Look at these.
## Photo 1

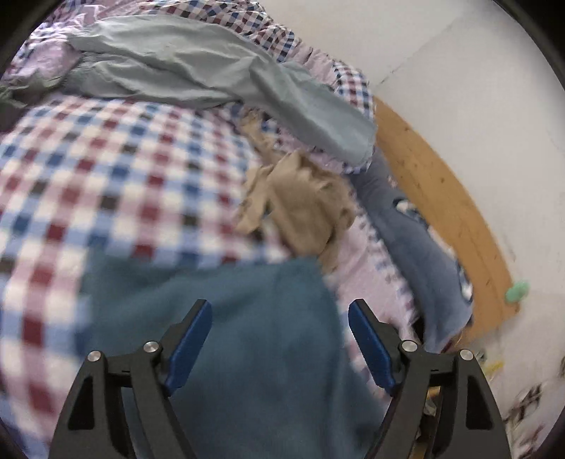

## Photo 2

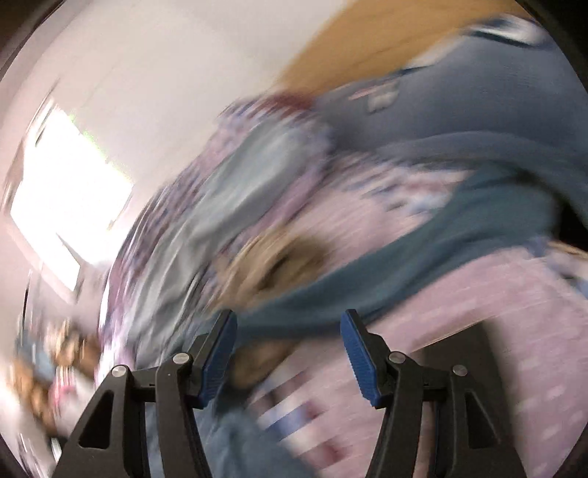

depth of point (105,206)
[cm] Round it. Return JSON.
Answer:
{"answer_cm": 109}
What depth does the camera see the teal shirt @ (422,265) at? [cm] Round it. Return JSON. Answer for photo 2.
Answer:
{"answer_cm": 21}
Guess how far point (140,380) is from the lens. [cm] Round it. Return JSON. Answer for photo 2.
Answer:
{"answer_cm": 6}
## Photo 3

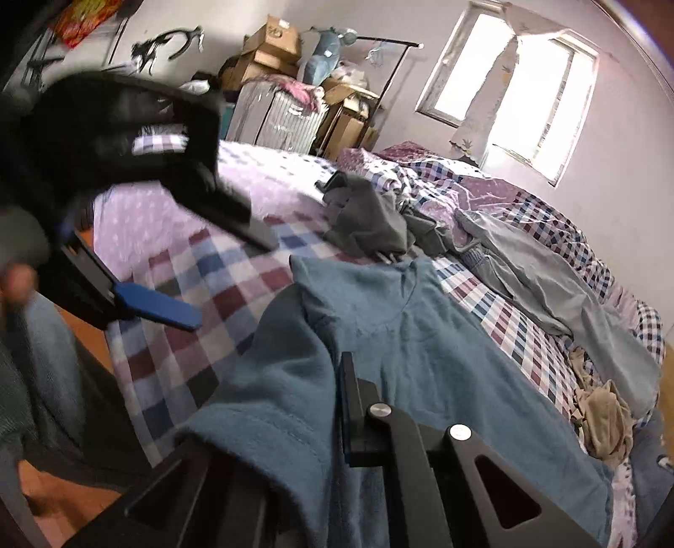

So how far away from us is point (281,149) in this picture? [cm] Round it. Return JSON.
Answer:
{"answer_cm": 118}
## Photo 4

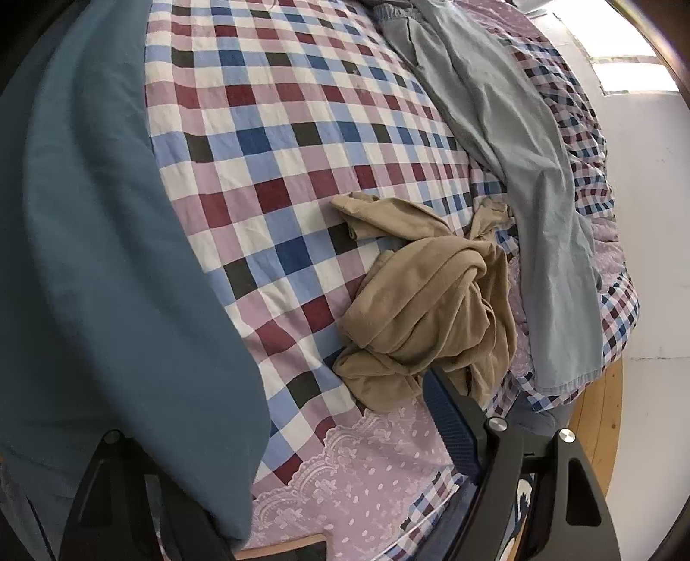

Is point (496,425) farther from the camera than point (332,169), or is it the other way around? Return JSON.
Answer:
{"answer": "point (332,169)"}
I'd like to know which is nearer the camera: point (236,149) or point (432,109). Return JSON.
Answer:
{"answer": "point (236,149)"}
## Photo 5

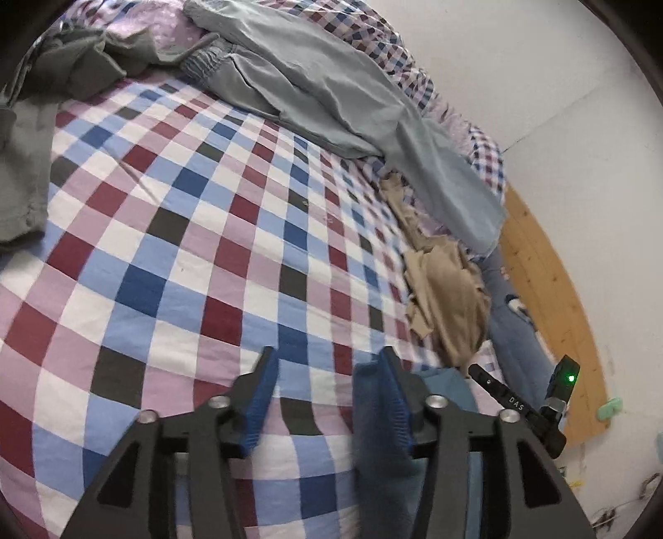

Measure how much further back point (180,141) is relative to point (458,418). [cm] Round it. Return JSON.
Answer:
{"answer_cm": 10}
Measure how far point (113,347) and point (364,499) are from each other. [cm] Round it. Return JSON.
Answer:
{"answer_cm": 16}
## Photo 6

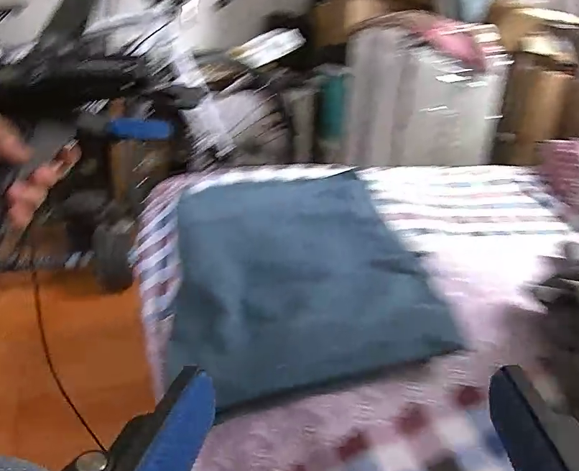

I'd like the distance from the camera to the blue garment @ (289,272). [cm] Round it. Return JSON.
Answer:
{"answer_cm": 42}
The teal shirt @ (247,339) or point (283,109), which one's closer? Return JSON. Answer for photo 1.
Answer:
{"answer": "teal shirt @ (247,339)"}
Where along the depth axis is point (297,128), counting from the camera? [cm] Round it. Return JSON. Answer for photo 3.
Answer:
{"answer_cm": 114}
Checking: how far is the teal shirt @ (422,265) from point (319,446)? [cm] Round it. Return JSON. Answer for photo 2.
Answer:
{"answer_cm": 20}
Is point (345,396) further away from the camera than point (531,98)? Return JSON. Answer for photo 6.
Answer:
{"answer": false}
